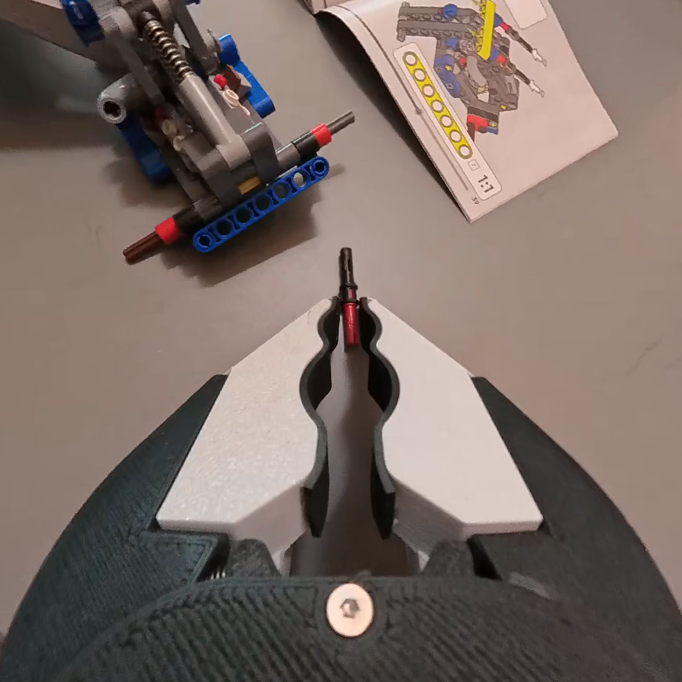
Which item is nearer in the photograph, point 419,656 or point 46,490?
point 419,656

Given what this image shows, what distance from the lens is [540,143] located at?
0.188 meters

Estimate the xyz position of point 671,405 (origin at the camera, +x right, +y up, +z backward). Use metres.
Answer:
(0.140, -0.027, -0.163)

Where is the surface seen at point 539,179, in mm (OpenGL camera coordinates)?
(95, 78, -184)

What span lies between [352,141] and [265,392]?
0.448 feet

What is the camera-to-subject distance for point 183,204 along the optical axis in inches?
6.24

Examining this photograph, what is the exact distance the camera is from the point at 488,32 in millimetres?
186

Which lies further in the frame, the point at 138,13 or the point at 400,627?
the point at 138,13

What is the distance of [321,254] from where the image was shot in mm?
161

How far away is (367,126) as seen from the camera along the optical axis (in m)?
0.180

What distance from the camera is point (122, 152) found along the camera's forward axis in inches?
6.34

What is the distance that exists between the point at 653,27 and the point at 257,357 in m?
0.305

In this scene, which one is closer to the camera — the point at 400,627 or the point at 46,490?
the point at 400,627

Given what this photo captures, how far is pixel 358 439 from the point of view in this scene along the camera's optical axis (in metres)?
0.144

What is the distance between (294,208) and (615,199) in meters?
0.156

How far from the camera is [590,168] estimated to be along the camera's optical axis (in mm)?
191

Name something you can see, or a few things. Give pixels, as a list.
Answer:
- model (185, 111)

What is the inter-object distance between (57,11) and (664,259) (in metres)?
0.259
